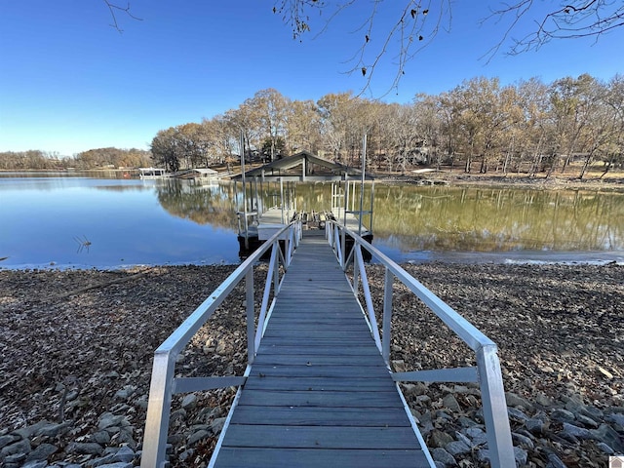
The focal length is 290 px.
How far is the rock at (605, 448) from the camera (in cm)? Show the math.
Opposite edges: (597, 442), (613, 454)
Actual span ≈ 13.8 cm
Span in pixels = sqrt((613 - 597)^2 + (454 - 442)^2) = 20 px
Depth = focal length * actual span / span in pixels = 290 * 13.8 / 20 = 200.1 cm
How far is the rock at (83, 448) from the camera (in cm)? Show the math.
Opposite edges: (67, 448), (103, 449)
Actual span ≈ 27.8 cm
Span in pixels = sqrt((103 - 67)^2 + (449 - 448)^2) = 36 px
Depth = focal length * actual span / span in pixels = 290 * 27.8 / 36 = 223.9 cm
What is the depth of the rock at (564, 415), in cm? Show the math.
Opposite edges: (551, 412), (575, 419)
Actual span ≈ 20.5 cm
Span in pixels = sqrt((575 - 551)^2 + (419 - 412)^2) = 25 px
Depth = focal length * actual span / span in pixels = 290 * 20.5 / 25 = 237.8 cm
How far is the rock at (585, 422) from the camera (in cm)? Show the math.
Opposite edges: (575, 416), (598, 427)
Actual span ≈ 19.7 cm
Span in pixels = sqrt((598 - 575)^2 + (427 - 416)^2) = 25 px
Depth = focal length * actual span / span in pixels = 290 * 19.7 / 25 = 228.5 cm
